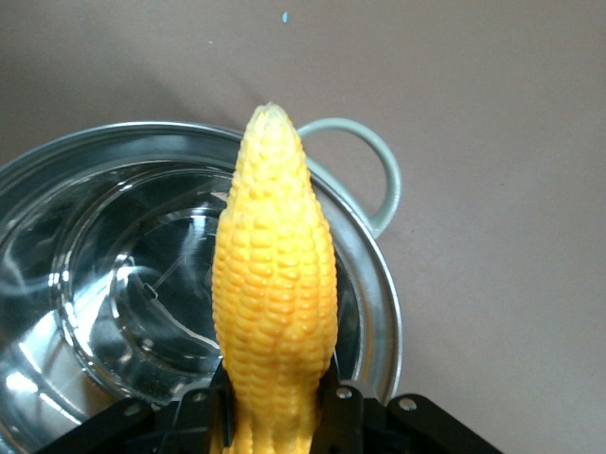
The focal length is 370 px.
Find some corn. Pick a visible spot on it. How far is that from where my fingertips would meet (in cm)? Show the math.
Where the fingertips would meet: pixel (281, 361), depth ≈ 16.4 cm
Corn: pixel (275, 271), depth ≈ 12.0 cm
Forward = object depth - fingertip depth = 12.0 - 16.4 = -4.4 cm
Right of the fingertips ≈ 0.1 cm
Down from the fingertips ≈ -4.6 cm
Straight-line distance = √(forward² + right² + down²) = √((-4.4)² + 0.1² + (-4.6)²) = 6.4 cm
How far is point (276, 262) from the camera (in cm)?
12.0
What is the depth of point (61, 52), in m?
0.276
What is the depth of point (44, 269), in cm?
21.3
